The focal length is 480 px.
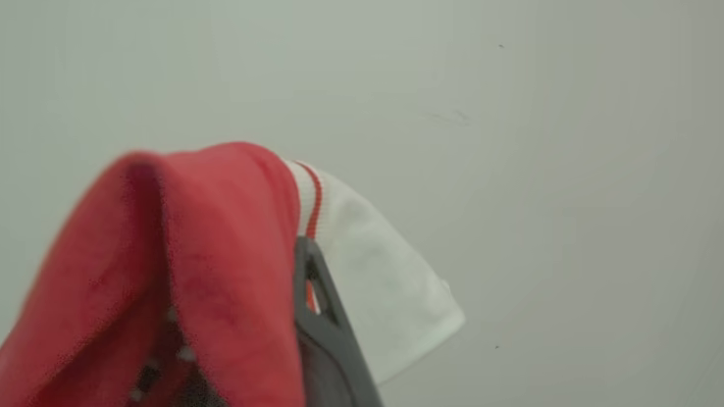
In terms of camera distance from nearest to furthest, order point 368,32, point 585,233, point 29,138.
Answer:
point 29,138, point 368,32, point 585,233

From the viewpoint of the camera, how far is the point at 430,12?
23.42 inches

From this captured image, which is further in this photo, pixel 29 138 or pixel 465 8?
pixel 465 8

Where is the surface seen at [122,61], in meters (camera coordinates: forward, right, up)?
(0.484, -0.257, 0.153)

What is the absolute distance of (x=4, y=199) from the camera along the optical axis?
44.8 cm

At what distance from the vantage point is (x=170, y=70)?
1.643 feet

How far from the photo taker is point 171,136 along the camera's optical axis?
19.84 inches

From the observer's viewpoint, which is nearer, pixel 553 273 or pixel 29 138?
pixel 29 138

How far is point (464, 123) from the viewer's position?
0.61 m

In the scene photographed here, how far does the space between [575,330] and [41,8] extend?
29.80 inches

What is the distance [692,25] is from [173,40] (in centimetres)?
67.4

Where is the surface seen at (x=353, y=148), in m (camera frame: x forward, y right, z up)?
(0.572, -0.013, 0.065)

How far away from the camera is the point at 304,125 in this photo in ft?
1.81

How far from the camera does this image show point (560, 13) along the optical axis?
0.65 metres

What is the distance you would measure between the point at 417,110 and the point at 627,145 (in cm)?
30.1

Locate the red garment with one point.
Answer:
(176, 271)

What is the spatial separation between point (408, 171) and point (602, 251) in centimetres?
30.2

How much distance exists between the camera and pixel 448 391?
62.5 cm
